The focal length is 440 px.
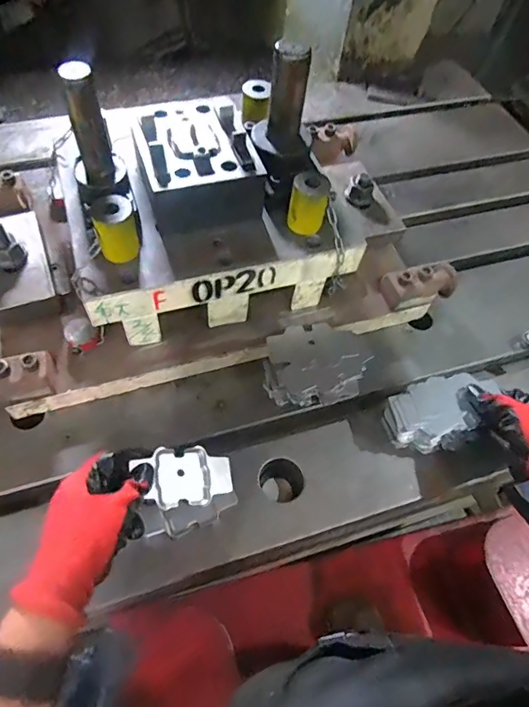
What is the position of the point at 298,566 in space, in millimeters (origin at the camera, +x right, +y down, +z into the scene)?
(39, 244, 493)

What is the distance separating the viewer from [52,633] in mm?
288

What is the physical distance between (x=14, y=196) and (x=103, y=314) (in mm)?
333

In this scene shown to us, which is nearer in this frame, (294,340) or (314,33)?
(294,340)

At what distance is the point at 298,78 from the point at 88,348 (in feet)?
1.250

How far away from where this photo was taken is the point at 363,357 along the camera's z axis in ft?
1.793

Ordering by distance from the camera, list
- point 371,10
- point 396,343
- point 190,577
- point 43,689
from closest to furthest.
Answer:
point 43,689, point 190,577, point 396,343, point 371,10

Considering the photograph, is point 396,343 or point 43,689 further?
point 396,343

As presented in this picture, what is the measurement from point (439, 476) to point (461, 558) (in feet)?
0.316

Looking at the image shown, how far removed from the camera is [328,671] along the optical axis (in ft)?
0.903

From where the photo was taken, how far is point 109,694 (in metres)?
0.284

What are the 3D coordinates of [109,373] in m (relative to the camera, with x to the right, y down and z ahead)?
(-0.188, 0.025, 0.524)

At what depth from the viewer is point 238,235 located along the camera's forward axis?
21.98 inches

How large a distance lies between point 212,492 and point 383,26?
42.13 inches

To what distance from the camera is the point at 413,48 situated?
107.8cm

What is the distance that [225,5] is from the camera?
193.1 centimetres

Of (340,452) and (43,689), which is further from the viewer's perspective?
(340,452)

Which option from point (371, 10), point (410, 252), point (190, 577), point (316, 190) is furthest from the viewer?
point (371, 10)

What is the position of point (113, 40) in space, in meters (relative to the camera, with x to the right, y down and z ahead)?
(-0.604, -1.242, 1.813)

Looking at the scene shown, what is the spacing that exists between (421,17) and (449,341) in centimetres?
83.8

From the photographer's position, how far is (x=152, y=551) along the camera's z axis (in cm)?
43.6

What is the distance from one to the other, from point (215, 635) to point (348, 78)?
1129 millimetres

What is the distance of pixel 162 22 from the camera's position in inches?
67.85
